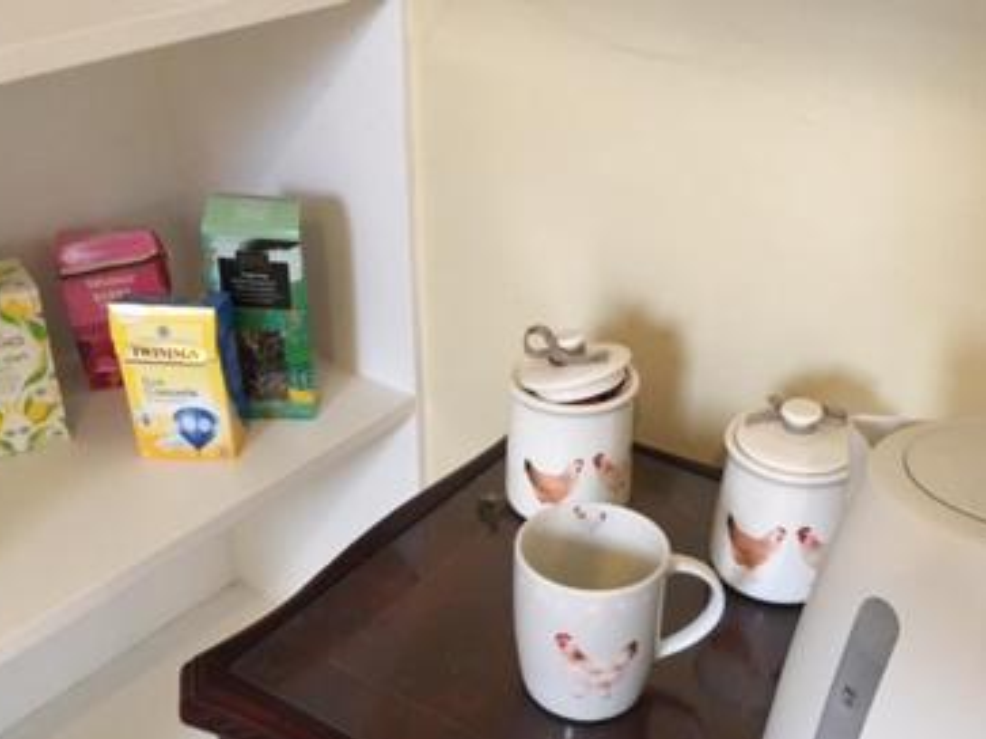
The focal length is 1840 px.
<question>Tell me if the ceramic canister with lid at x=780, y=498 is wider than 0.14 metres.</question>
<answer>no</answer>
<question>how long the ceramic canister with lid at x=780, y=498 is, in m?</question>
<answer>roughly 0.115 metres</answer>
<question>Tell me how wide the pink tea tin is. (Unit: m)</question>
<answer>roughly 0.074 metres</answer>
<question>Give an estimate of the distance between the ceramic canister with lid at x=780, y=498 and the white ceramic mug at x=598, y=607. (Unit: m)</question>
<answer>roughly 0.136 metres</answer>
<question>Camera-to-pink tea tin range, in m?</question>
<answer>roughly 1.274 metres</answer>
